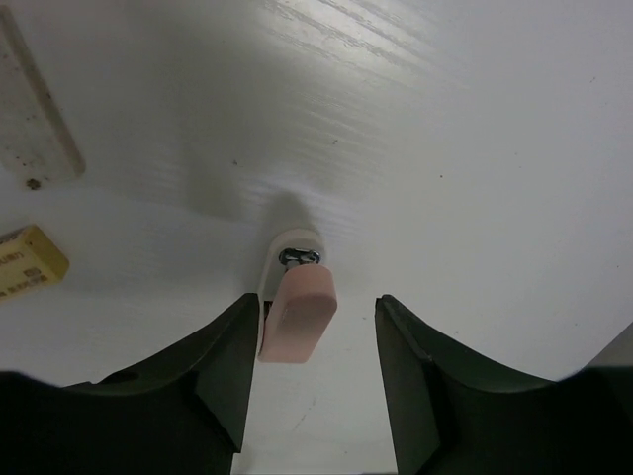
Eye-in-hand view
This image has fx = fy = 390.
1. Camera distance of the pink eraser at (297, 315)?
The depth is 15.7 centimeters.
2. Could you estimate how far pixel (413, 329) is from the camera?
Roughly 10.2 centimeters from the viewpoint.
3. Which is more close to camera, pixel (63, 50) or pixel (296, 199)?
It looks like pixel (63, 50) is nearer.
